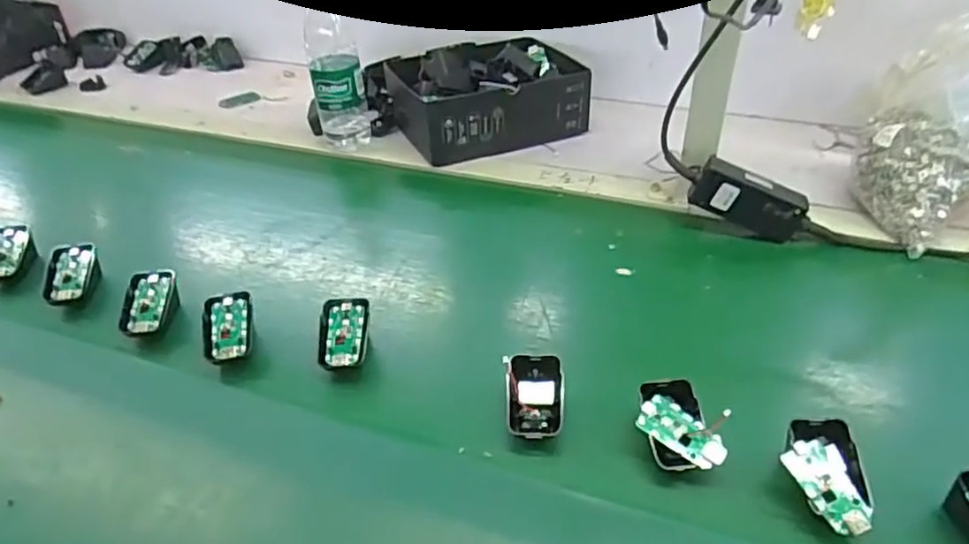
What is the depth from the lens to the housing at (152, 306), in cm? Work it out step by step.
Edges: (150, 270), (150, 335)
Actual span across the line of sight ≈ 6.4 cm
Span in the image = 335 − 270 = 65 px
Focal length ≈ 650 px
Distance = focal length × actual span ÷ span in the image = 650 × 6.4 ÷ 65 = 64.0 cm
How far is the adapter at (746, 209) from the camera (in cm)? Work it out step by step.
Edges: (697, 178), (803, 225)
Actual span across the line of sight ≈ 12.5 cm
Span in the image = √((803 − 697)² + (225 − 178)²) = 116 px
Distance = focal length × actual span ÷ span in the image = 650 × 12.5 ÷ 116 = 70.0 cm
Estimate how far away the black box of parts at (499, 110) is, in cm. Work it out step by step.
Edges: (393, 117), (592, 75)
Actual span across the line of sight ≈ 29.0 cm
Span in the image = √((592 − 393)² + (117 − 75)²) = 203 px
Distance = focal length × actual span ÷ span in the image = 650 × 29.0 ÷ 203 = 92.9 cm
